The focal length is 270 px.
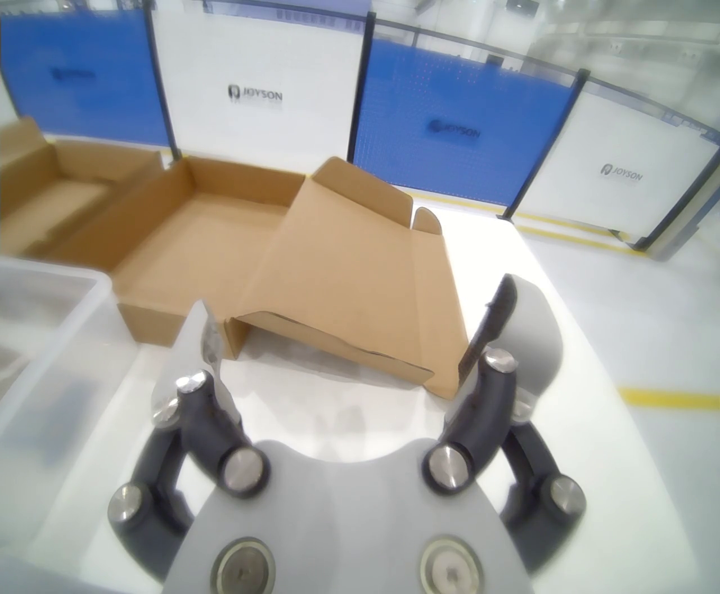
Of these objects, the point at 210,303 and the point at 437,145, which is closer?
the point at 210,303

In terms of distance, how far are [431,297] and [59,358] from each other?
38.1 centimetres

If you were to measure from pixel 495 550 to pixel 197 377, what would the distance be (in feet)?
0.283

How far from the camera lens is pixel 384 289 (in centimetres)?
35.9

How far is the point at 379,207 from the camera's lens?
1.589 feet

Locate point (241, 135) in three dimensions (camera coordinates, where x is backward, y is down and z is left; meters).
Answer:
(-2.211, -1.264, 0.896)

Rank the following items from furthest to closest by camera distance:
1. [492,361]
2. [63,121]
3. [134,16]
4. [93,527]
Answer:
[63,121], [134,16], [93,527], [492,361]

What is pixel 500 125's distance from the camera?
2.010 meters

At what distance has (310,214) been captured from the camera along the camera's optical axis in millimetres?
393

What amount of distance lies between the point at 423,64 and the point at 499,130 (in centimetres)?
77.5

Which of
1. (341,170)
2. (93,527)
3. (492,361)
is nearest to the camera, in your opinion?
(492,361)

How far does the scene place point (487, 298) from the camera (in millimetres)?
413

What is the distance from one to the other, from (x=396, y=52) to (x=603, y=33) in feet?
4.705

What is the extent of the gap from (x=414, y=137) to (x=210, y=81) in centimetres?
160.1

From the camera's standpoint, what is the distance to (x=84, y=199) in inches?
17.23

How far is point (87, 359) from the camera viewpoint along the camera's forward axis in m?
0.203

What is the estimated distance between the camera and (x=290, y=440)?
0.791 feet

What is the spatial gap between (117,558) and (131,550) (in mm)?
210

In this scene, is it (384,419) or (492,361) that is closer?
(492,361)

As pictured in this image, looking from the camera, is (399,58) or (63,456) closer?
(63,456)

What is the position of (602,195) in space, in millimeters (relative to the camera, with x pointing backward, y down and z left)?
(-2380, -871, -2395)

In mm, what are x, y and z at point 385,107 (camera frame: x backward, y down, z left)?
(-1975, -1343, -265)

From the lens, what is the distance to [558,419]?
288mm
